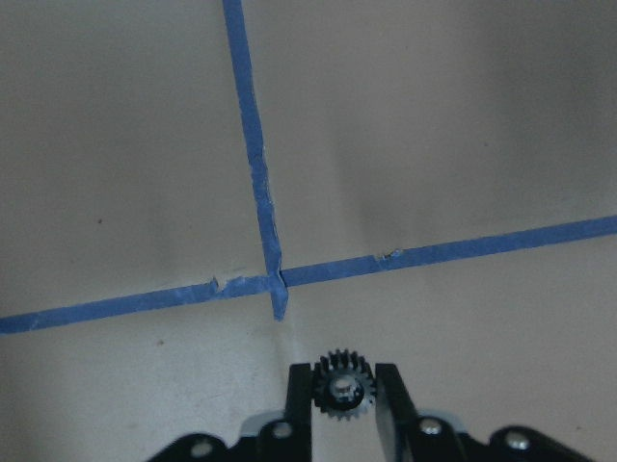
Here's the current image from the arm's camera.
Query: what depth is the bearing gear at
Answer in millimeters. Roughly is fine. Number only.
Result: 161
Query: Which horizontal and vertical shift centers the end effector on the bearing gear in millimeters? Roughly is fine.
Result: 0 right, then 3 up
